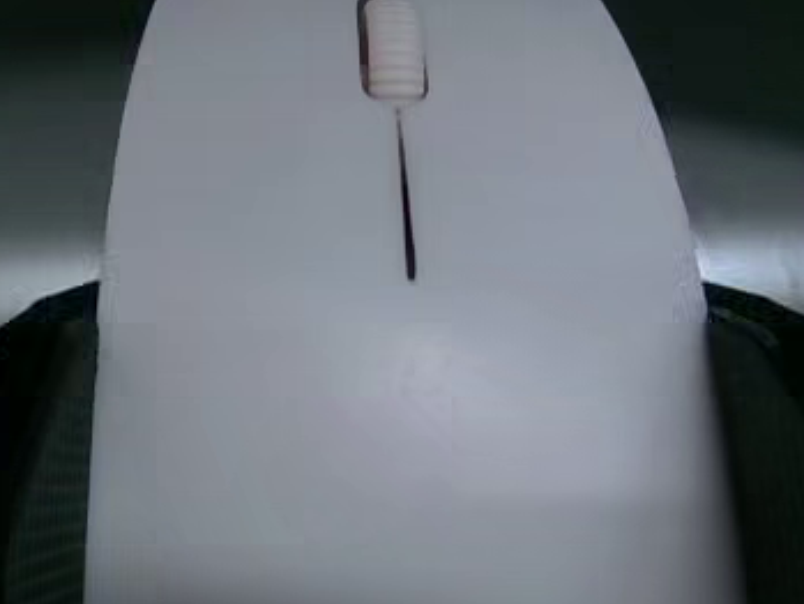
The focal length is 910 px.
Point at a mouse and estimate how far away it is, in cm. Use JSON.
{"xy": [408, 501], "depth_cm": 7.5}
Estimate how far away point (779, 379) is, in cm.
7.2
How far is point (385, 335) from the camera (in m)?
0.081
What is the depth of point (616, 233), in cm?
8.6
